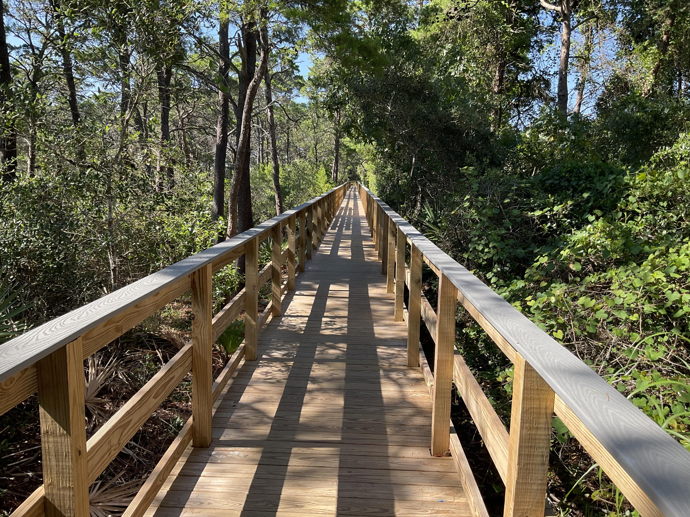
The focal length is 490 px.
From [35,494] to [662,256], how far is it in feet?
16.1

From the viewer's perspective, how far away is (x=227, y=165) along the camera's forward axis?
24859 millimetres

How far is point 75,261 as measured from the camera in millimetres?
5898

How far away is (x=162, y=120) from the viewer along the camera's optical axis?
15.1 m

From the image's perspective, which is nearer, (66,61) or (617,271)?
(617,271)

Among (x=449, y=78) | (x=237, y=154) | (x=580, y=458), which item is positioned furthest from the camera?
(x=449, y=78)

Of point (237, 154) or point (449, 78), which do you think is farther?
point (449, 78)

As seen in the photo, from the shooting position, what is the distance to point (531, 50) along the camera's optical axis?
1795 cm

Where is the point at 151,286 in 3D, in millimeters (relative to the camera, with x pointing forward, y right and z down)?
(2053, -805, 116)

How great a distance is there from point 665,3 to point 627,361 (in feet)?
48.3

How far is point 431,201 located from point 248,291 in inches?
345

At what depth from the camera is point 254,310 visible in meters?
4.12

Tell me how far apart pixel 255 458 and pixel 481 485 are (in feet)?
7.41

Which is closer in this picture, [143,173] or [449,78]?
[143,173]

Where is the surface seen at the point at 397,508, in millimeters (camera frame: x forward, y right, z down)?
(2301, 247, 1168)

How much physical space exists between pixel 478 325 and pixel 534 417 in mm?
4537

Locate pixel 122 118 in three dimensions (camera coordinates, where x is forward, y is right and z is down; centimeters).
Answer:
(659, -298, -187)

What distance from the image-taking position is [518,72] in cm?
1822

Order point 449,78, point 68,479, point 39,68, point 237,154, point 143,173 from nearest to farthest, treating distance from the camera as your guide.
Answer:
1. point 68,479
2. point 143,173
3. point 39,68
4. point 237,154
5. point 449,78

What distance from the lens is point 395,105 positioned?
39.4 feet

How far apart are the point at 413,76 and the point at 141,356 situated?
31.2 ft

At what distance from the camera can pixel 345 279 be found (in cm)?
767

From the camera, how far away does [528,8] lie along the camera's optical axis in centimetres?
1748
